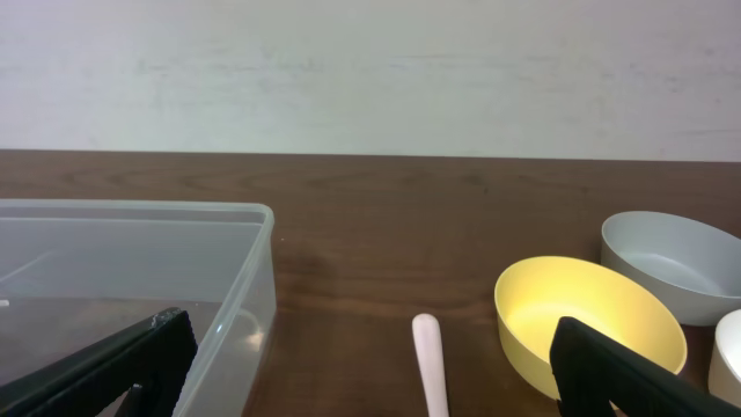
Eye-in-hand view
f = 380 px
How far is the container at column 107, row 261 beyond where the jaws currently end, along the gripper axis (centimetres)? Answer in JSON.
Answer: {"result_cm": 21.7}
Is the gripper currently to the right of the container at column 107, row 261, so that it must move left? Answer in JSON.
Answer: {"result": true}
